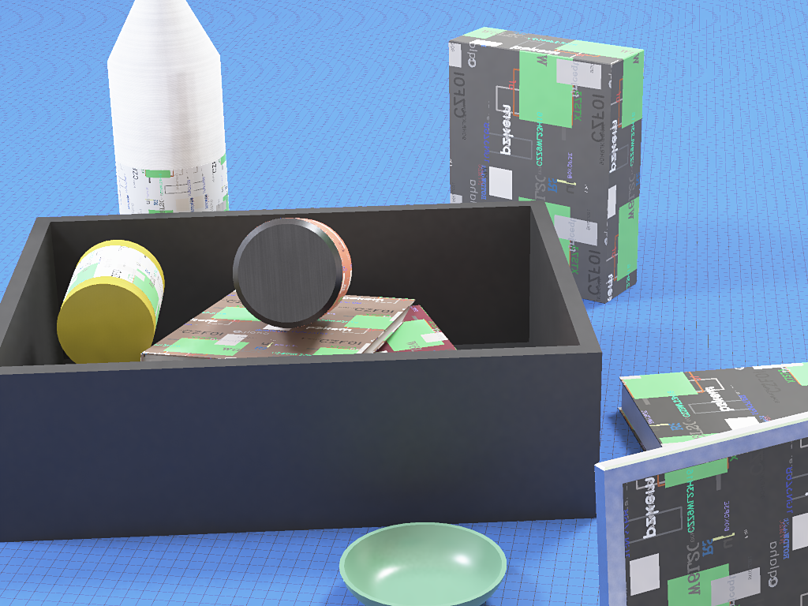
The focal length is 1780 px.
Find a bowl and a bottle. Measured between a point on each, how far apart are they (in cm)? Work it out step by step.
Bowl: pixel (423, 566), depth ≈ 111.4 cm
Bottle: pixel (111, 304), depth ≈ 119.6 cm
Gap across the image ≈ 26.6 cm
Depth gap = 119.6 − 111.4 = 8.2 cm
Total distance = √(gap across the image² + depth gap²) = √(26.6² + 8.2²) = 27.8 cm
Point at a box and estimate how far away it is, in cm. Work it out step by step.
Pixel: (553, 142)
Edge pixels: (449, 162), (640, 168)
Apparent size = √((640 − 449)² + (168 − 162)²) = 191 px
Actual size ≈ 16.8 cm
Distance = focal length × actual size / apparent size = 1780 × 16.8 / 191 = 156.6 cm
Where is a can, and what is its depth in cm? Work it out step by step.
Pixel: (291, 271)
Edge pixels: (292, 218), (292, 327)
Apparent size = 327 − 218 = 109 px
Actual size ≈ 7.3 cm
Distance = focal length × actual size / apparent size = 1780 × 7.3 / 109 = 119.2 cm
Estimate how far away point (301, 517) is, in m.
1.17
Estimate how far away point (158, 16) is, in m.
1.36
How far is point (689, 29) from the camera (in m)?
2.43
